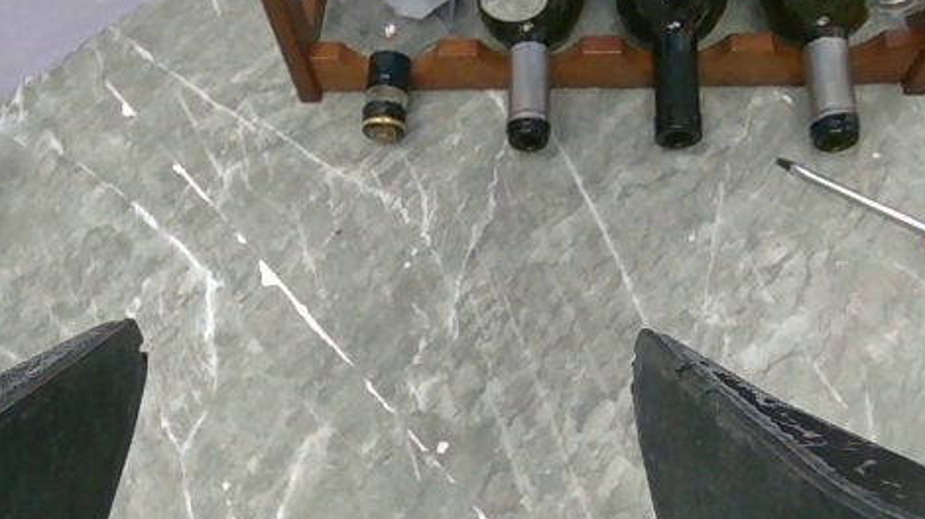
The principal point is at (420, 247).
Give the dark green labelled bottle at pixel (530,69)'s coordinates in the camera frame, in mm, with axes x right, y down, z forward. (72, -117, 559)
